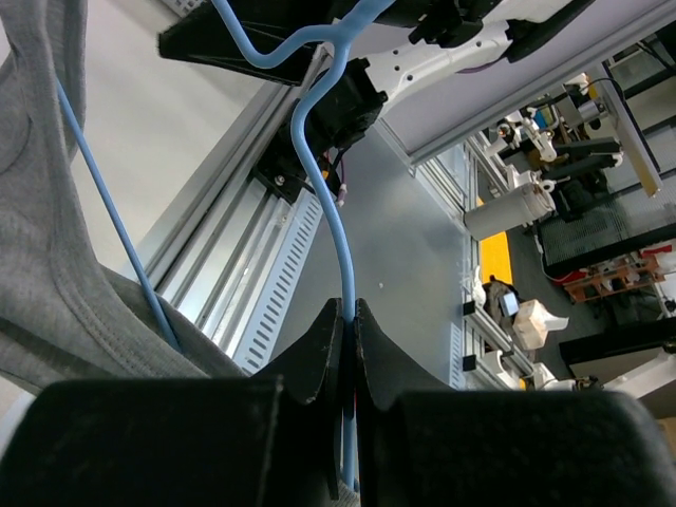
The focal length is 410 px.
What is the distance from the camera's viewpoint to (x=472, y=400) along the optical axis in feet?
0.107

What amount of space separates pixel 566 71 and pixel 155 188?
0.712 meters

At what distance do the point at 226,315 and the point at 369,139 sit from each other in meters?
0.509

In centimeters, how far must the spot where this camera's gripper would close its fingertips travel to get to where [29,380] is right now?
16.4

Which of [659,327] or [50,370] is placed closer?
[50,370]

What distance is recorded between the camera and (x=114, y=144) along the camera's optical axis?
15.20 inches

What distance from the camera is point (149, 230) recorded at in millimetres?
382

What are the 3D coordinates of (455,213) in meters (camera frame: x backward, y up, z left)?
(-1.014, 0.099, -0.276)

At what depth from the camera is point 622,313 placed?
532.1cm

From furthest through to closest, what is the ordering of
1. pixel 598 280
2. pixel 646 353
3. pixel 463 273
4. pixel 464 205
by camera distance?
1. pixel 598 280
2. pixel 646 353
3. pixel 464 205
4. pixel 463 273

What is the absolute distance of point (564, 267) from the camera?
16.934ft

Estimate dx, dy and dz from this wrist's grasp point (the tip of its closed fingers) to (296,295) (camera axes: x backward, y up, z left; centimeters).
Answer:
(-34.8, -3.0, 5.8)

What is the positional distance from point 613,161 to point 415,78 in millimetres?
1130

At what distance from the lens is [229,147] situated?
1.654 ft

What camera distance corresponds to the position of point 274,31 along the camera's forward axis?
22.4cm

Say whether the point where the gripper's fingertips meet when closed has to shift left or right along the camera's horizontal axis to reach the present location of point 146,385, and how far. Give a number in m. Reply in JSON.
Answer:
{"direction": "left", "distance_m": 0.018}

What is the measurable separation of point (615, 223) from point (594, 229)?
0.762 feet

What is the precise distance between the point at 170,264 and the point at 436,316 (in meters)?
0.499

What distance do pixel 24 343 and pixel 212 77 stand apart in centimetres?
42.2

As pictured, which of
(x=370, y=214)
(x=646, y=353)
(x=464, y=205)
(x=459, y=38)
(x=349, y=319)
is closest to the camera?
(x=349, y=319)

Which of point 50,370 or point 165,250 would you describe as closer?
point 50,370

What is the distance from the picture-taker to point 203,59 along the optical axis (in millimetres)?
212

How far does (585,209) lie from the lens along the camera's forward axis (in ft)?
16.523

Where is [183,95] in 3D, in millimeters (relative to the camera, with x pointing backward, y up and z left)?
(-475, 184, 186)

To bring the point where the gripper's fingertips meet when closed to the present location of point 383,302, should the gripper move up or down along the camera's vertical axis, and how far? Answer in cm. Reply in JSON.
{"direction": "down", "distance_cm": 5.5}

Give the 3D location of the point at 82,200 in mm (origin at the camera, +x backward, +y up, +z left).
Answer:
(-345, 46, 220)

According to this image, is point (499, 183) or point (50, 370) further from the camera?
point (499, 183)
